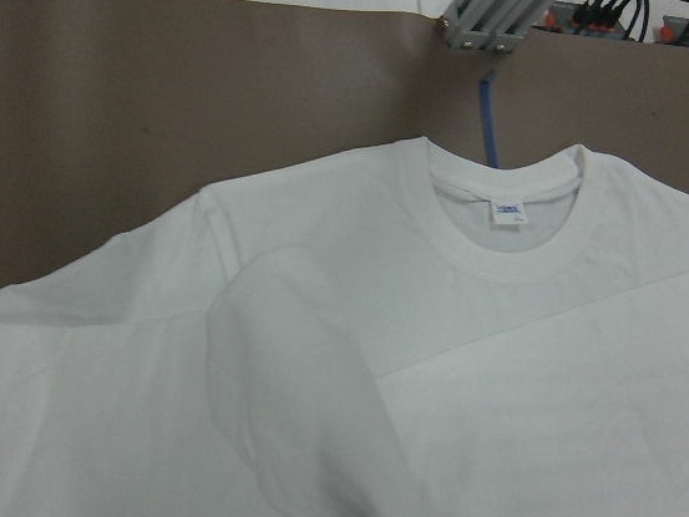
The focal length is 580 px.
(1) I'd like the distance from the camera to pixel (133, 204). Report lengths in inches.
Solution: About 15.5 in.
(2) What's the extra depth of pixel (597, 85) beyond pixel (589, 503), in inches?
Solution: About 4.7 in.
(3) Please tell me the depth of pixel (571, 444) as seen from the camera. Report lengths in inches.
Solution: About 17.2 in.
(4) Tell me the distance between the camera and pixel (518, 227). Report lengths in inches.
Solution: About 18.9 in.
(5) From where this photo was taken, how far away is pixel (424, 99), in inches?
Solution: About 19.2 in.
(6) Between pixel (518, 227) and pixel (619, 310), what's the distance, in inches?
Solution: About 4.4 in.
(7) Depth reading at pixel (619, 310), in inches?
Solution: About 19.1 in.
